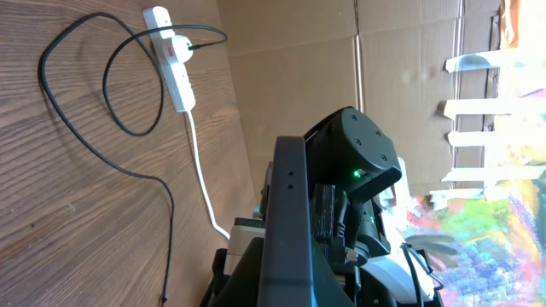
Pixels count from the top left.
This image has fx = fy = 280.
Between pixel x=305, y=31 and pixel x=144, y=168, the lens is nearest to pixel x=144, y=168.
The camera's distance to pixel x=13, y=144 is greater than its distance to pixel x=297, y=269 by 21.7 cm.
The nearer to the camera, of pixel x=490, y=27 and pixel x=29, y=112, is pixel x=29, y=112.
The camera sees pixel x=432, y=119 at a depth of 94.1 cm.
